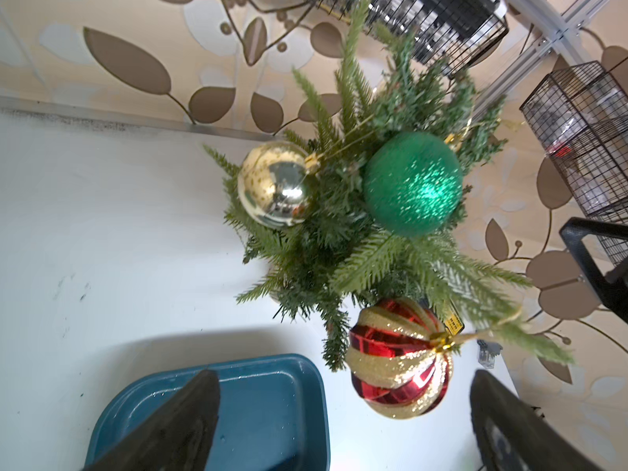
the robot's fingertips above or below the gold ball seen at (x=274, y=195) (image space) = Below.
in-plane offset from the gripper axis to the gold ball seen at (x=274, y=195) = Left 0.045 m and up 0.034 m.
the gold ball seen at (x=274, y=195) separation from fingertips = 0.111 m.
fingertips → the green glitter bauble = 0.099 m.
